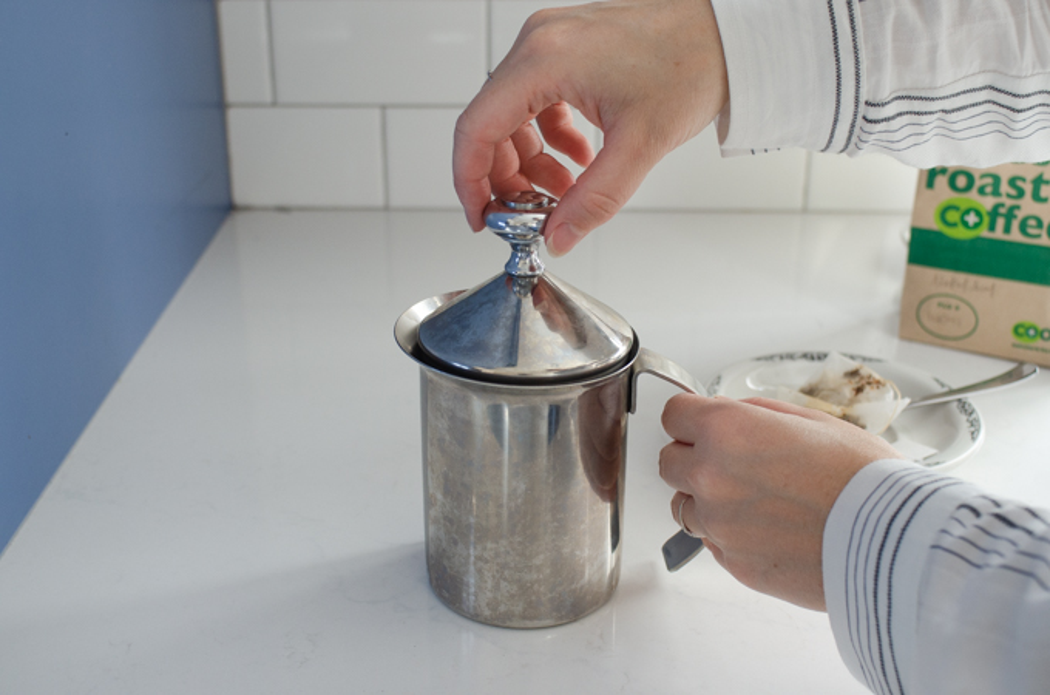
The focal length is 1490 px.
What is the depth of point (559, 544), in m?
0.64
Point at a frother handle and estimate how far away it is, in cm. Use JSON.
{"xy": [690, 385], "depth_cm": 64.8}
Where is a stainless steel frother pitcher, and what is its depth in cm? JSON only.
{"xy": [525, 433], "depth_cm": 61.7}
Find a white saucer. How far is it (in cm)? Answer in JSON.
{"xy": [908, 427], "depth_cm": 84.1}
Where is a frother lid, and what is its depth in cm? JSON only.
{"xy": [525, 314], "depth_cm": 61.4}
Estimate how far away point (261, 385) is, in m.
0.91
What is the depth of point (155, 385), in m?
0.91
